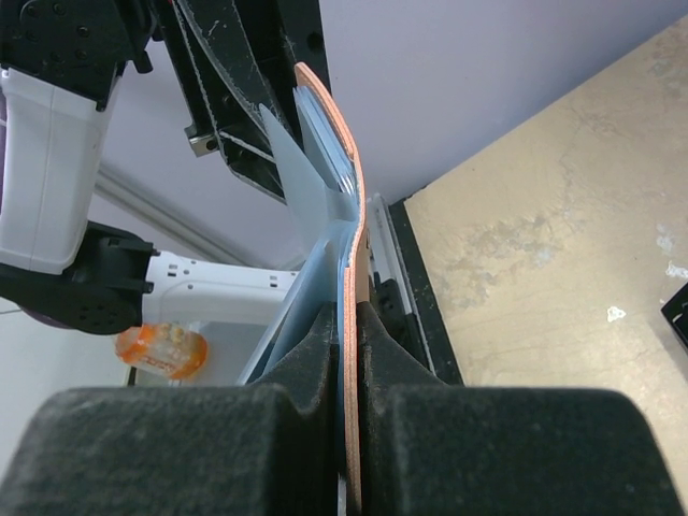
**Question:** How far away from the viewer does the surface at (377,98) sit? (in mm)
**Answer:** 626 mm

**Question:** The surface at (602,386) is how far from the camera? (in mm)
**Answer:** 408 mm

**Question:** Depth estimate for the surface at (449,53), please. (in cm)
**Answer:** 58.4 cm

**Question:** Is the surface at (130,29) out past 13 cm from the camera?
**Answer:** yes

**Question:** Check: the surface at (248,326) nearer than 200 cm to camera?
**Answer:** yes

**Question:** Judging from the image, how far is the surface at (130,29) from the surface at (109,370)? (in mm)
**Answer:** 2939 mm

